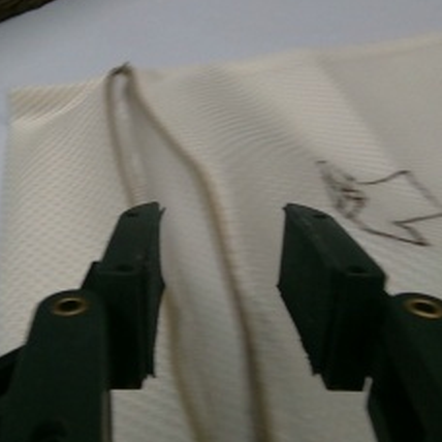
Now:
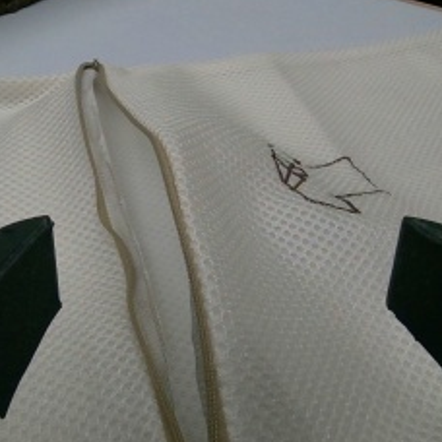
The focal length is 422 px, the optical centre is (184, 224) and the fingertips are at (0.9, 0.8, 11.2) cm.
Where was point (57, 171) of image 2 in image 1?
[88, 194]
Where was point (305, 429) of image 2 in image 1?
out of view
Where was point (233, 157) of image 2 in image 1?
[277, 176]
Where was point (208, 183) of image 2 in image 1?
[252, 210]
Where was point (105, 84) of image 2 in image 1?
[137, 91]
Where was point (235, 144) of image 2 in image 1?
[279, 159]
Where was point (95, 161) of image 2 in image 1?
[130, 184]
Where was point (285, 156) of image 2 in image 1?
[336, 171]
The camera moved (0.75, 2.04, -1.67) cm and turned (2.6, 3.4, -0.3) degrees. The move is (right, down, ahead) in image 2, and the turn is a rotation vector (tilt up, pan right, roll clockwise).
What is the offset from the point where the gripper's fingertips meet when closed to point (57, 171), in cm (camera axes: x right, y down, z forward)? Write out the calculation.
Match in image 1: (88, 194)
Lens distortion: small
With the camera's turn undone = (88, 194) rotated by (-2.6, -3.4, 0.3) degrees = (62, 212)
Disparity in y = 212 − 171 = 41 px
Pixels from centre = 212 − 224 = -12 px
Depth = (focal length × move down − pixels from centre × move ahead) ÷ disparity = (422 × 2.04 − (-12) × (-1.67)) ÷ 41 = (860.88 − 20.04) ÷ 41 = 840.84 ÷ 41 = 20.5 cm
Right of the camera = (x − centre x) × depth ÷ focal length = (57 − 184) × 20.5 ÷ 422 = -6.2 cm
Down from the camera = (y − centre y) × depth ÷ focal length = (171 − 224) × 20.5 ÷ 422 = -2.6 cm
Offset = (right, down, depth) − fingertips = (-6.2, -2.6, 20.5) − (0.9, 0.8, 11.2) = (-7.1, -3.4, 9.3) cm
Between the fingers? no
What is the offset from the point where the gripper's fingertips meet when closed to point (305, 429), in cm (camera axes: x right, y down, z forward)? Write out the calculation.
Match in image 1: out of view, so can't triangulate
Estimated depth ≈ 12.3 cm
Right of the camera = (x − centre x) × depth ÷ focal length = (305 − 184) × 12.3 ÷ 422 = 3.5 cm
Down from the camera = (y − centre y) × depth ÷ focal length = (429 − 224) × 12.3 ÷ 422 = 6.0 cm
Offset = (right, down, depth) − fingertips = (3.5, 6.0, 12.3) − (0.9, 0.8, 11.2) = (2.6, 5.2, 1.1) cm
Between the fingers? no
